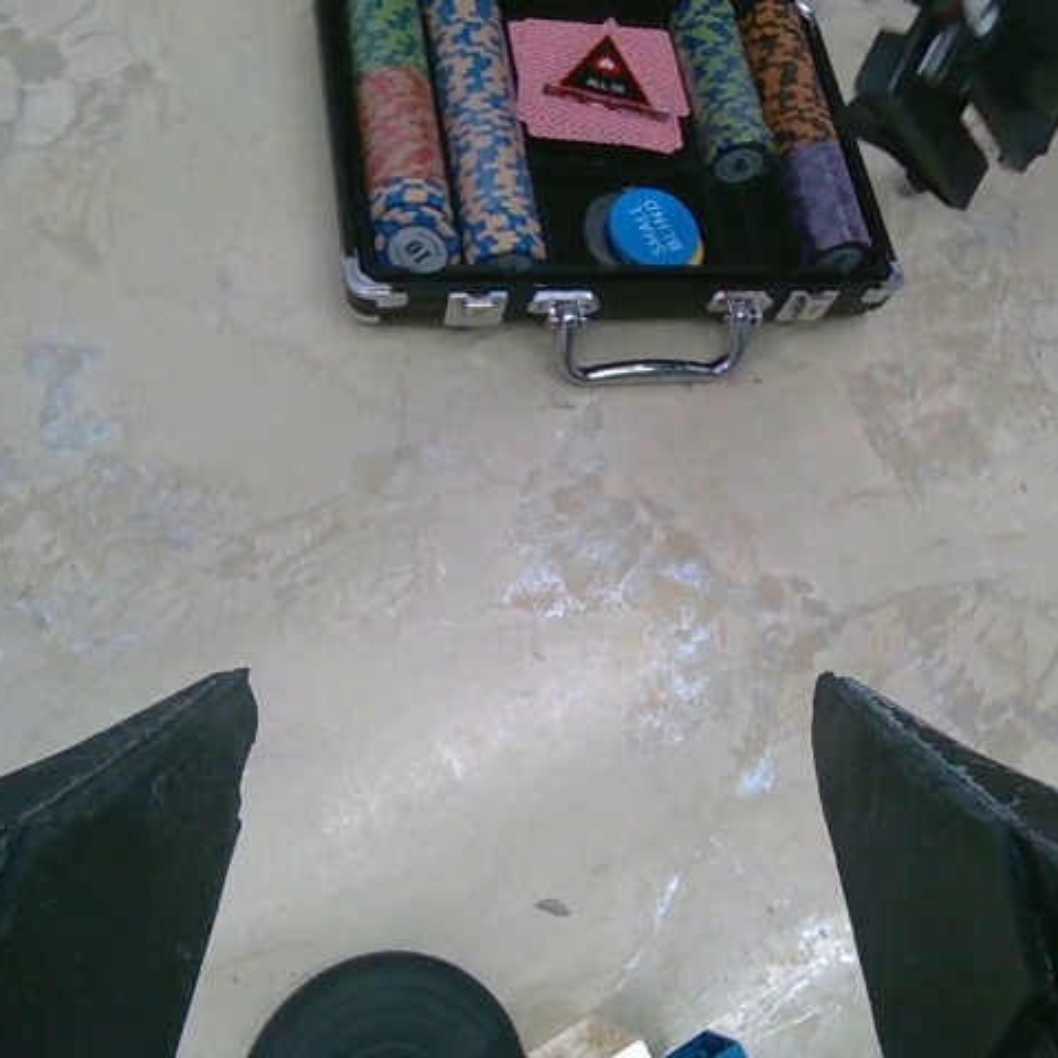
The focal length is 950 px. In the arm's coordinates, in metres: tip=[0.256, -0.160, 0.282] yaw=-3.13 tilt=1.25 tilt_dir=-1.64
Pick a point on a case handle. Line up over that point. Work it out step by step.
Case handle: at (565, 309)
Where the gripper would land: (403, 840)
Gap right in the picture ≈ 0.056 m
Gap up in the picture ≈ 0.243 m
Picture right, in the arm's axes = (cos(yaw), sin(yaw)) = (cos(-3.13), sin(-3.13)) = (-1.000, -0.012)
Picture up, in the arm's axes = (-sin(yaw), cos(yaw)) = (0.012, -1.000)
Move = gap right * picture right + gap up * picture up = 0.056 * (-1.000, -0.012) + 0.243 * (0.012, -1.000) = (-0.053, -0.244) m
Goal = tip + move = (0.256, -0.160) + (-0.053, -0.244) = (0.203, -0.404) m
Length of the move = sqrt((-0.053)^2 + (-0.244)^2) = 0.250 m
Lined up before moving (within 0.02 m)? 0.250 >= 0.02, so no
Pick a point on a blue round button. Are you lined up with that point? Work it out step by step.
Blue round button: at (649, 219)
Where the gripper would land: (403, 840)
Gap right in the picture ≈ 0.103 m
Gap up in the picture ≈ 0.314 m
Picture right, in the arm's axes = (cos(yaw), sin(yaw)) = (cos(-3.13), sin(-3.13)) = (-1.000, -0.012)
Picture up, in the arm's axes = (-sin(yaw), cos(yaw)) = (0.012, -1.000)
Move = gap right * picture right + gap up * picture up = 0.103 * (-1.000, -0.012) + 0.314 * (0.012, -1.000) = (-0.099, -0.315) m
Goal = tip + move = (0.256, -0.160) + (-0.099, -0.315) = (0.157, -0.475) m
Length of the move = sqrt((-0.099)^2 + (-0.315)^2) = 0.330 m
Lined up (within 0.02 m)? 0.330 >= 0.02, so no
